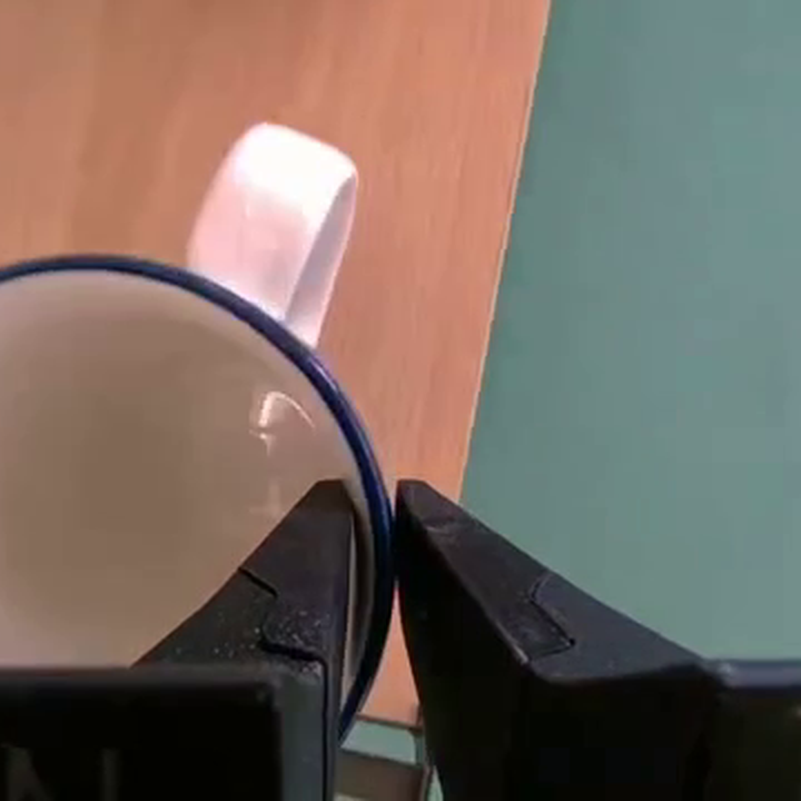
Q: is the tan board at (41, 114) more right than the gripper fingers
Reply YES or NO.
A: NO.
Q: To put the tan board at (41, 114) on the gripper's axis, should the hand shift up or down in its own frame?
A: Up.
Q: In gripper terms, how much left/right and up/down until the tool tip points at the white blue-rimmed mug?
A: Left by 0.049 m; up by 0.010 m.
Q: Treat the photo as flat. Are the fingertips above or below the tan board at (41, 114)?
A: Below.
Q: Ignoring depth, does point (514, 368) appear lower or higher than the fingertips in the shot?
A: Higher.
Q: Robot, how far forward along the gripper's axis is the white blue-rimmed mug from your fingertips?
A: 0.015 m.
